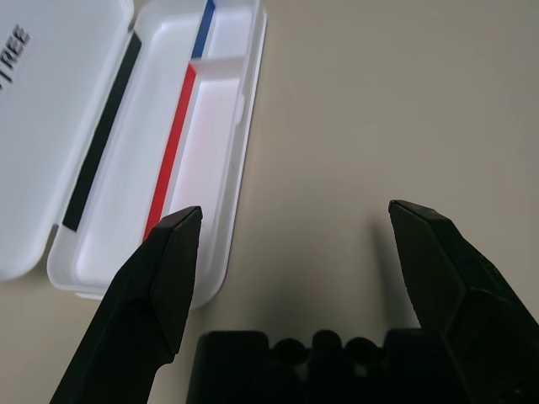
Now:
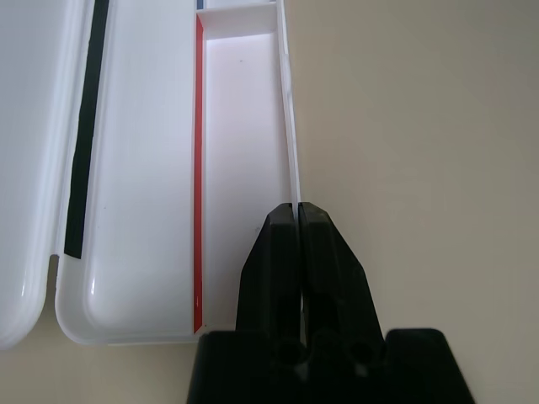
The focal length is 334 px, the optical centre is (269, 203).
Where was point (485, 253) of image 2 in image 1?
out of view
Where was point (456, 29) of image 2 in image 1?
out of view
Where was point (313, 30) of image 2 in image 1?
[485, 97]
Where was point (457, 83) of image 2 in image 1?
out of view
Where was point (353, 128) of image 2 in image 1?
[506, 195]
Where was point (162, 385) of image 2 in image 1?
hidden
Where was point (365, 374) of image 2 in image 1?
on the gripper
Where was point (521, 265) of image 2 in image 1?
out of view
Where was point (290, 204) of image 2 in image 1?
on the gripper
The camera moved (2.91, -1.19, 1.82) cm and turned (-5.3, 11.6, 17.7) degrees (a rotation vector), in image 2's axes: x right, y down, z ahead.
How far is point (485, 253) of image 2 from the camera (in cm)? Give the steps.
Match in image 1: out of view, so can't triangulate
Depth by eye ≈ 11.9 cm
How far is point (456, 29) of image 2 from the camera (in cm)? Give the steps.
Match in image 1: out of view, so can't triangulate
Depth by eye ≈ 14.4 cm
